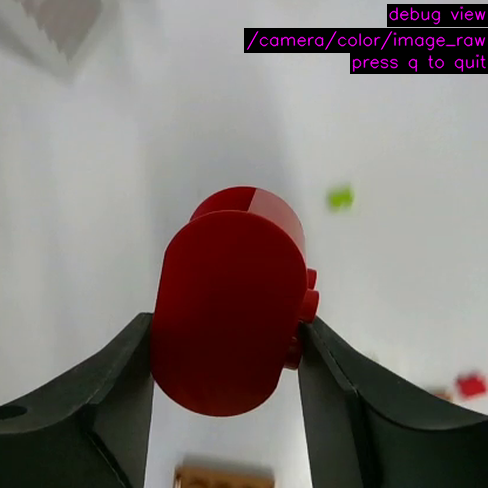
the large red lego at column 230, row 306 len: 6.8 cm.
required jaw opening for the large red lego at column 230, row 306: 4.3 cm.
